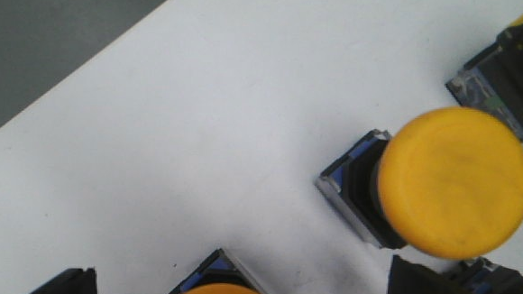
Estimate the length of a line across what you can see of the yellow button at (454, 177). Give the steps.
Physical size ≈ 3.8 cm
Opposite edges: (454, 107), (454, 258)
Size in the image = 258 − 107 = 151 px
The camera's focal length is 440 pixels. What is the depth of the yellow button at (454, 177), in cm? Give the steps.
Depth = focal length × physical size / size in the image = 440 × 3.8 / 151 = 11.1 cm
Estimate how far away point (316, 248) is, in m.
0.183
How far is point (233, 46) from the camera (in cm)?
18.5
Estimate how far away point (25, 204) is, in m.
0.179
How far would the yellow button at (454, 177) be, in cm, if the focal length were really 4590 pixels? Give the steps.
Depth = focal length × physical size / size in the image = 4590 × 3.8 / 151 = 115.5 cm
